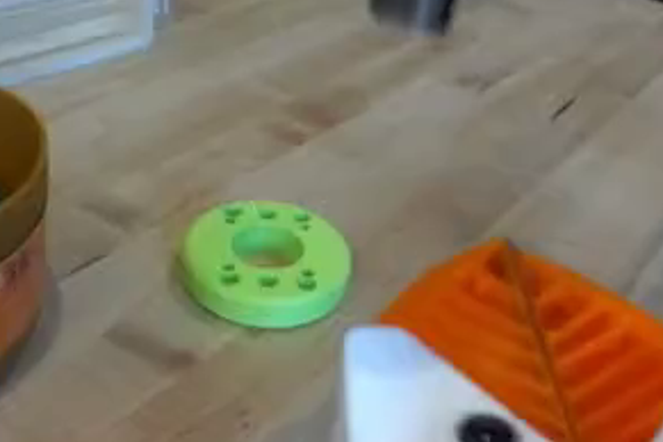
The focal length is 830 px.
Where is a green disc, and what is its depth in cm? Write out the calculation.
Location: (265, 251)
Opposite edges: (181, 264), (349, 264)
Apparent span = 349 − 181 = 168 px
Real span ≈ 8.7 cm
Distance = focal length × real span ÷ apparent span = 830 × 8.7 ÷ 168 = 43.0 cm
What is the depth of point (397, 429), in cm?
11.5
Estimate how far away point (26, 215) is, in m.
0.320
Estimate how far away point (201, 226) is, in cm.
44.5
